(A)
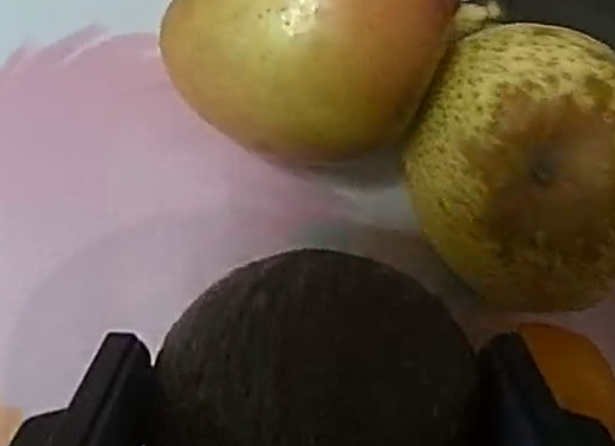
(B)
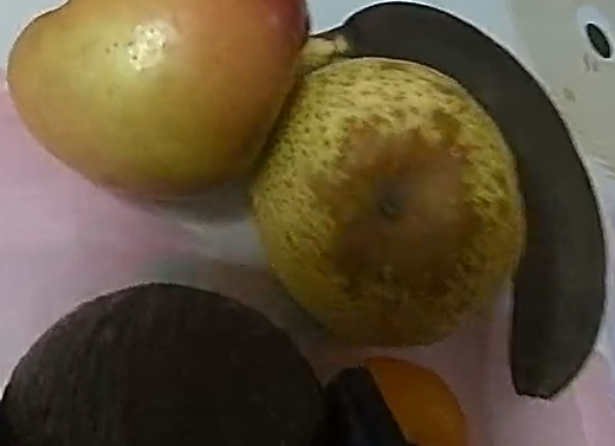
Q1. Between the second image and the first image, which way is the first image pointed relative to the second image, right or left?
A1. Left.

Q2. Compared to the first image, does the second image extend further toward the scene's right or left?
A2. Right.

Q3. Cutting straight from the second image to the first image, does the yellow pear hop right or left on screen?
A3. Right.

